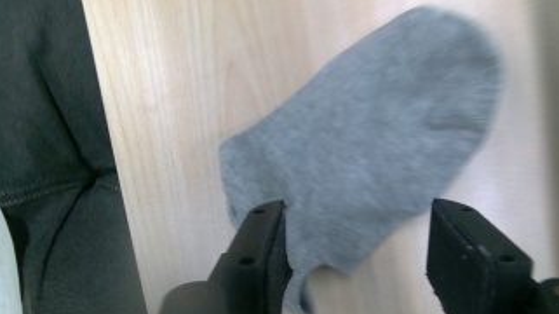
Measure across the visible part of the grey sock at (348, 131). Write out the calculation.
Actual size ≈ 7.8 cm
Endpoints: (306, 84), (422, 212)
Apparent size = √((422 - 306)² + (212 - 84)²) = 173 px
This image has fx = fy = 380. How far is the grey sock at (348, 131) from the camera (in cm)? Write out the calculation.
Distance = focal length × actual size / apparent size = 380 × 7.8 / 173 = 17.1 cm
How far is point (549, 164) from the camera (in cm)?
16.2
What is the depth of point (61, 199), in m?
0.314
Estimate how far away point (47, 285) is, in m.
0.291
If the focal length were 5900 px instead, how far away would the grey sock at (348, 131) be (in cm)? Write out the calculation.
Distance = focal length × actual size / apparent size = 5900 × 7.8 / 173 = 266.0 cm
